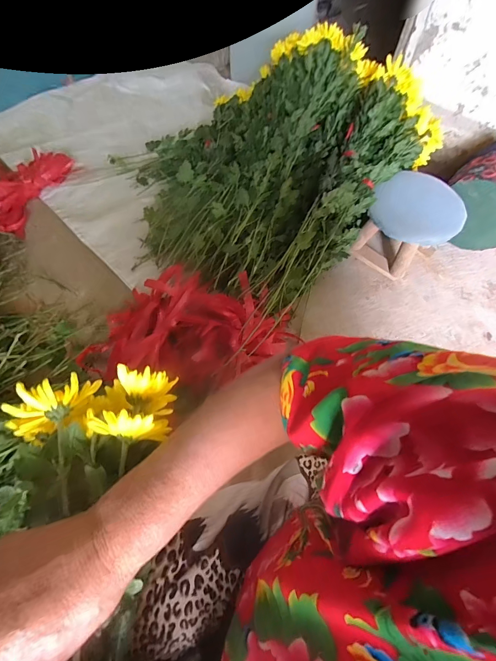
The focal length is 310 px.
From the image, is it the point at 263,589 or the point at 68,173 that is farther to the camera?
the point at 68,173

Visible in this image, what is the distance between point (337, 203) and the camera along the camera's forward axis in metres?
0.86

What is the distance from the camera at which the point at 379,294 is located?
972 mm

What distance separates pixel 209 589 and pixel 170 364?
20.60 inches

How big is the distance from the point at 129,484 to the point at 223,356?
57.0cm

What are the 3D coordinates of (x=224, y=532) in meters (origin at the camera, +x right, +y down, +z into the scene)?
(-0.026, 0.220, 0.338)

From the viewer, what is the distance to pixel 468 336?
927mm

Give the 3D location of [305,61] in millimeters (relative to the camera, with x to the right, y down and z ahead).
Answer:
(160, -753, 869)

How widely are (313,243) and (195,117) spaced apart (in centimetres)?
99.6

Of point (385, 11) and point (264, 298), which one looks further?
point (385, 11)

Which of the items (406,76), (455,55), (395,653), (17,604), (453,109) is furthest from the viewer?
(453,109)

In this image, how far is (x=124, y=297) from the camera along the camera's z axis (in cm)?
95.0

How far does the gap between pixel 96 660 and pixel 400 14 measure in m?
1.56

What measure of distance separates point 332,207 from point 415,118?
1.172ft

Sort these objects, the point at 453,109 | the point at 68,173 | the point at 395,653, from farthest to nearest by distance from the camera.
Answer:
1. the point at 68,173
2. the point at 453,109
3. the point at 395,653

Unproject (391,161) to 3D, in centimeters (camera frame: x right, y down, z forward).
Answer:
(40.3, -47.7, 87.3)

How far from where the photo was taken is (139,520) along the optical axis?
23.1 cm

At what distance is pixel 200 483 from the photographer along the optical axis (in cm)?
25.1

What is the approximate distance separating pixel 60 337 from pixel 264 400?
0.80m

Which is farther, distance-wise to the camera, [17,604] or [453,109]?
[453,109]

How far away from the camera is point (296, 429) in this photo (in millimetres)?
254

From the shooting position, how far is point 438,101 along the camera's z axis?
3.489ft

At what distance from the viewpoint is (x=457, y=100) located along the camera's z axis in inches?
41.00
